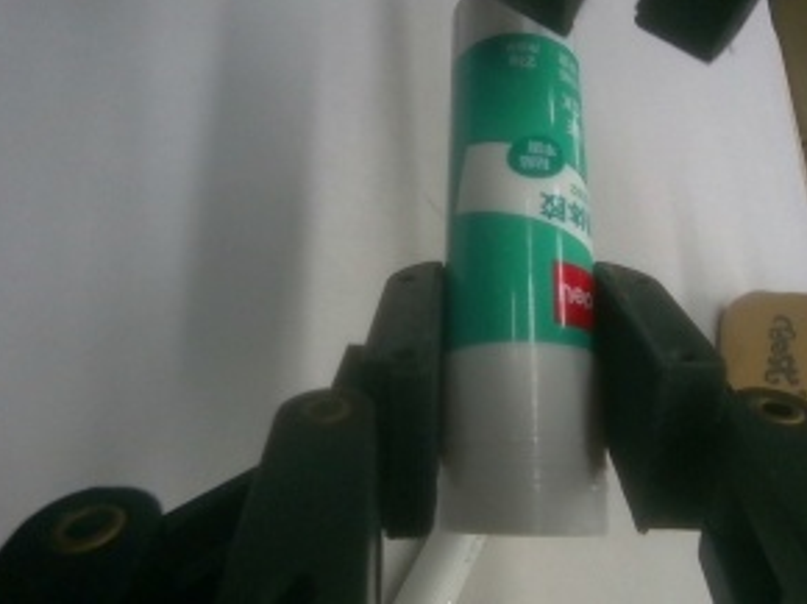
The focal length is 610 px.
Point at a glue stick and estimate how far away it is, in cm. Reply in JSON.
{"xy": [524, 443], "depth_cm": 7.3}
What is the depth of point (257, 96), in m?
0.15
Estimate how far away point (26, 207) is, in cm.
10.8
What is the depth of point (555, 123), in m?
0.09
